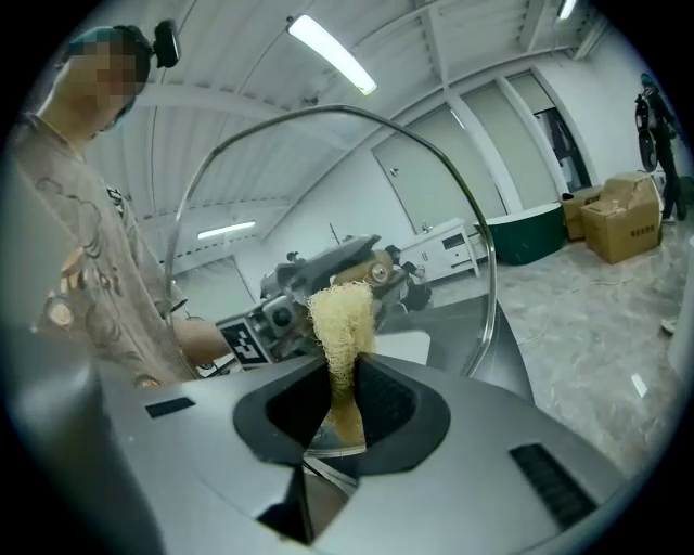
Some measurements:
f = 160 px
Prompt: Is the point at (436, 140) more in the foreground than the point at (341, 180)?
[A] No
[B] Yes
Response: [B] Yes

Prompt: the depth at the point at (326, 210)?
[A] 344 cm
[B] 169 cm
[C] 83 cm
Response: [A] 344 cm

Prompt: what depth is the point at (284, 130) at
[A] 172 cm
[B] 349 cm
Response: [A] 172 cm

Prompt: What's the camera's distance to the point at (454, 262)?
[A] 44 cm
[B] 95 cm
[C] 203 cm
Response: [C] 203 cm

